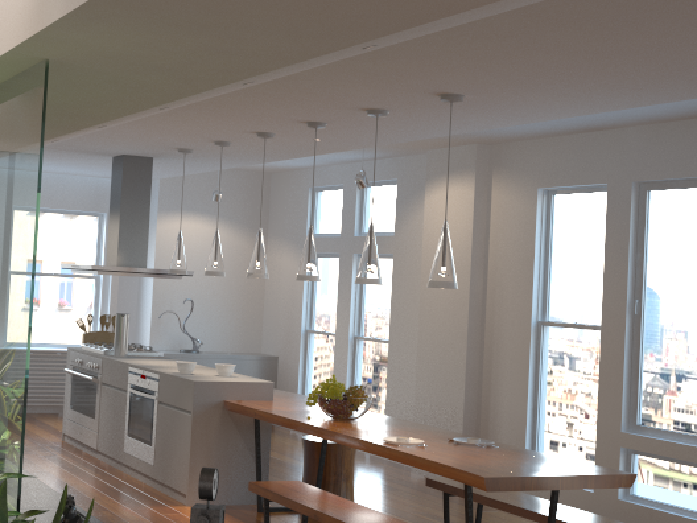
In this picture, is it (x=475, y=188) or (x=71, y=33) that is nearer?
(x=71, y=33)

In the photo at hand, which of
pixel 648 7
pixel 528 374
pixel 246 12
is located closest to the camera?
pixel 246 12

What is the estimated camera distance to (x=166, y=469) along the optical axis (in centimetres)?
808

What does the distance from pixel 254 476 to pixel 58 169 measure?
490cm

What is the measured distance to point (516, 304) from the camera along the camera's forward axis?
9.07m

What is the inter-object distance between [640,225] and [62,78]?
475 centimetres

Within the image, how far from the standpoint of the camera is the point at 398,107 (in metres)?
6.54

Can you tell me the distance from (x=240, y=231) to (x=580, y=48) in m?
8.18

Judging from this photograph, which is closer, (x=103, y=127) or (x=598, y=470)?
(x=598, y=470)

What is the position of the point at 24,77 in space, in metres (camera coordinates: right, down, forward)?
(-1.22, -0.70, 4.33)

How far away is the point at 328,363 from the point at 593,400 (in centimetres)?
378

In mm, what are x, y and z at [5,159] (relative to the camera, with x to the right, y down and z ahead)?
(-1348, -403, 4505)

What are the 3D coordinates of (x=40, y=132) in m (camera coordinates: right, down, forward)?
(-1.09, -0.46, 4.08)

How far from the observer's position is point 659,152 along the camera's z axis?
7.89 m

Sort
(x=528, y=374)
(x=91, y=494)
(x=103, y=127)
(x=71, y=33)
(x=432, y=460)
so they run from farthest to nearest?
(x=528, y=374)
(x=91, y=494)
(x=103, y=127)
(x=432, y=460)
(x=71, y=33)

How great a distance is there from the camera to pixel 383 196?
11.0 meters

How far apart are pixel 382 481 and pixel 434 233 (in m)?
2.08

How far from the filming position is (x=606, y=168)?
8.31 meters

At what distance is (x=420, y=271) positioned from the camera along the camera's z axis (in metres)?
10.2

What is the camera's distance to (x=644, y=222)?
8055 mm

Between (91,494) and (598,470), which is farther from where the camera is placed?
(91,494)

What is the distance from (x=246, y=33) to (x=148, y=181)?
653cm

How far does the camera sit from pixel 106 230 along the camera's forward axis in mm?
12459
